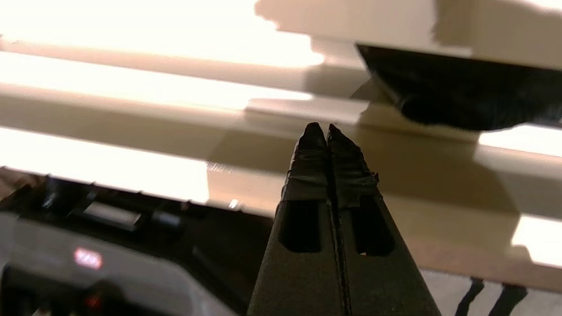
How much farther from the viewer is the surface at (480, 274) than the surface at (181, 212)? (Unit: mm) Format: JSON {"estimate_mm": 128}
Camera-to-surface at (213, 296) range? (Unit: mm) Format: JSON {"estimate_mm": 431}
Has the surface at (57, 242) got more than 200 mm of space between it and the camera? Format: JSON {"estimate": true}
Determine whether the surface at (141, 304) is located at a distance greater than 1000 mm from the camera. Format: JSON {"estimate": false}
